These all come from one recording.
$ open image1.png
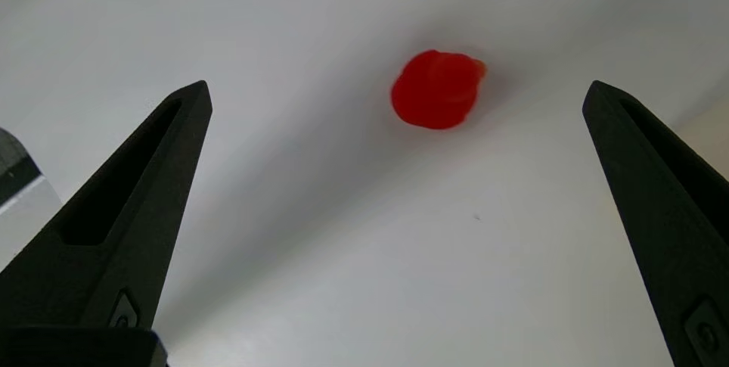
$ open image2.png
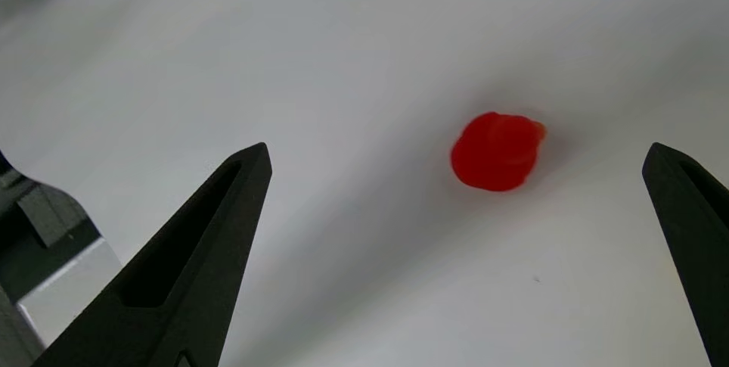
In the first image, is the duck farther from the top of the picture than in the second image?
no
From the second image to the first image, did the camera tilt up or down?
down
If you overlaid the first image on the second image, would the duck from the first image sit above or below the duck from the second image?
above
